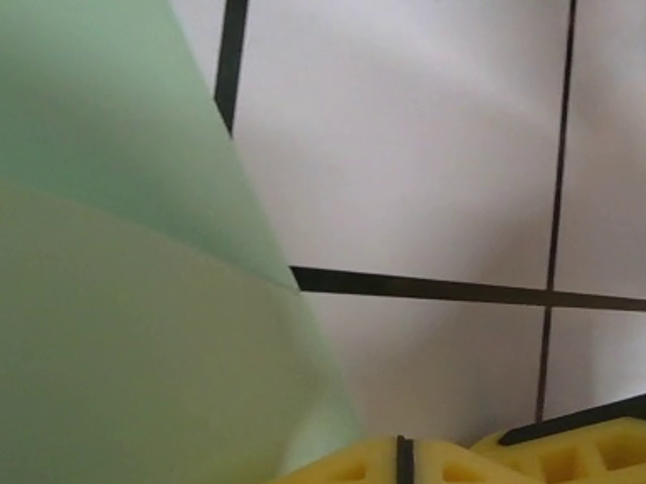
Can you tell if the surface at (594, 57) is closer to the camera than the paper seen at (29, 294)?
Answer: no
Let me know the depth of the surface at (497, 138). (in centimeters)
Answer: ~14.5 centimetres
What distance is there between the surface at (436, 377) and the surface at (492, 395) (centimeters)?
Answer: ~2.2 centimetres
